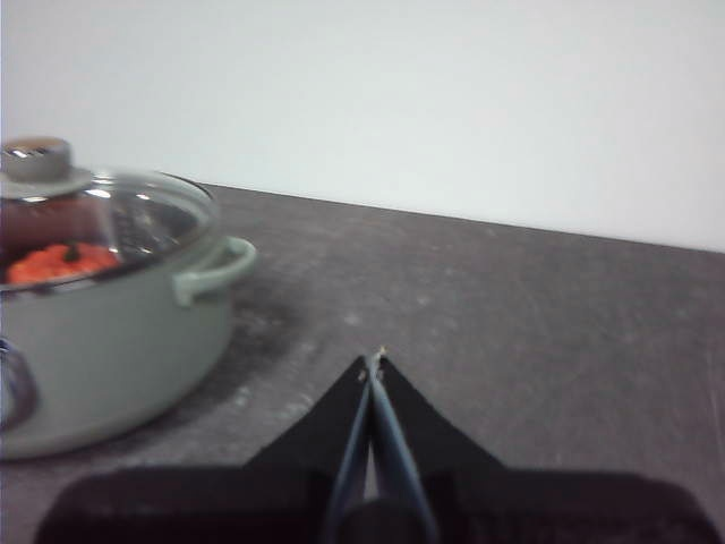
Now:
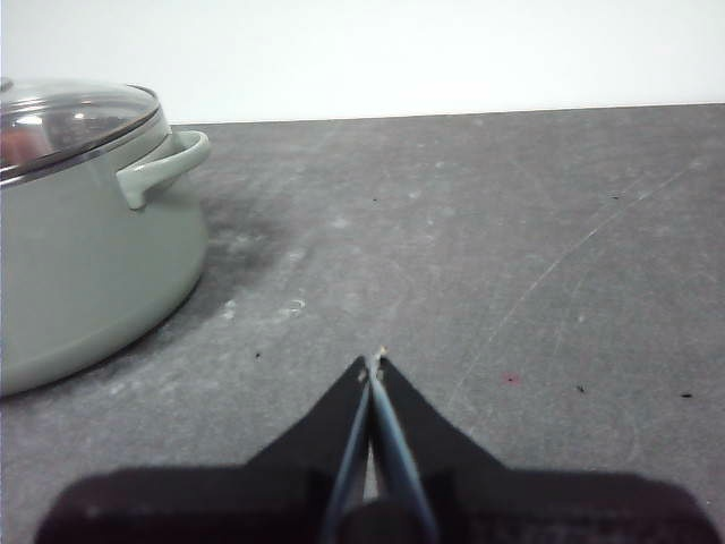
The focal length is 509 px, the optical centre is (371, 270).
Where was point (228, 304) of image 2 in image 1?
[242, 390]
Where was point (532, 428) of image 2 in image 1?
out of view
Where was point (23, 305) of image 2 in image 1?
[72, 385]
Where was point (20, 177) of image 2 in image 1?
[94, 283]
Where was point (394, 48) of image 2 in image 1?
[423, 153]
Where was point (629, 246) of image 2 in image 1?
[610, 392]
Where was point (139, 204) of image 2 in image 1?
[189, 304]
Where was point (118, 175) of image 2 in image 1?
[175, 279]
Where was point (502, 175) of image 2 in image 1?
[505, 293]
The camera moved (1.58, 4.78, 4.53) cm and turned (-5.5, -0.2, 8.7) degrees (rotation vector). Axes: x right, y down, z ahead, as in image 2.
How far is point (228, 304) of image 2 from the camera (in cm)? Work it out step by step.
In image 1: (242, 390)
Lens distortion: small
Without the rotation = (242, 390) rotated by (5.5, 0.2, -8.7) degrees = (262, 357)
Parallax in y = 357 − 304 = 53 px
Pixels from centre = 357 − 270 = 87 px
Depth = (focal length × move down − pixels from centre × move ahead) ÷ parallax = (509 × 4.78 − 87 × 4.53) ÷ 53 = (2433.02 − 394.11) ÷ 53 = 2038.91 ÷ 53 = 38.5 cm
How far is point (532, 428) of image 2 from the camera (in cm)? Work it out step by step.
In image 1: out of view, so can't triangulate
Depth ≈ 26.2 cm
